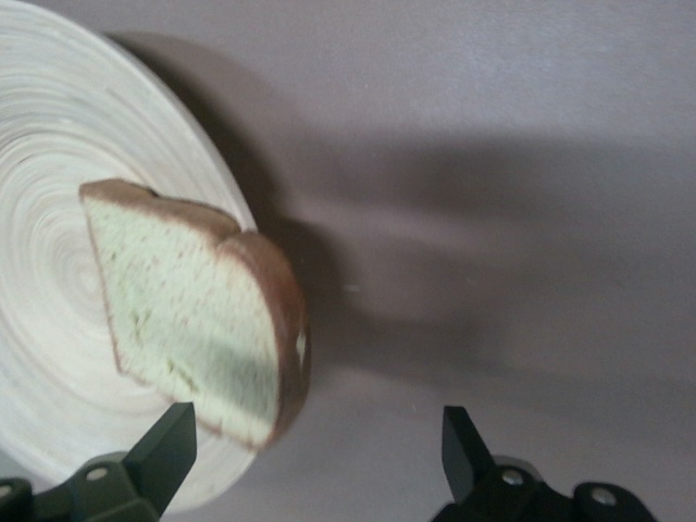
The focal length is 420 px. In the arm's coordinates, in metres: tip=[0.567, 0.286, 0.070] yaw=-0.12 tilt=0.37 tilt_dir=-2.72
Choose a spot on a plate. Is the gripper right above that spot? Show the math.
Plate: at (54, 196)
Going straight down, the gripper lands at: (370, 335)
Offset right in the picture ≈ -0.196 m
Offset up in the picture ≈ 0.070 m
Picture right, in the arm's axes = (cos(yaw), sin(yaw)) = (cos(-0.12), sin(-0.12)) = (0.993, -0.120)
Picture up, in the arm's axes = (-sin(yaw), cos(yaw)) = (0.120, 0.993)
Move = offset right × picture right + offset up × picture up = -0.196 × (0.993, -0.120) + 0.070 × (0.120, 0.993) = (-0.186, 0.093) m
New position = tip + move = (0.567, 0.286) + (-0.186, 0.093) = (0.381, 0.379) m
Distance to move = √((-0.186)² + 0.093²) = 0.208 m
Lined up (within 0.02 m)? 0.208 ≥ 0.02, so no
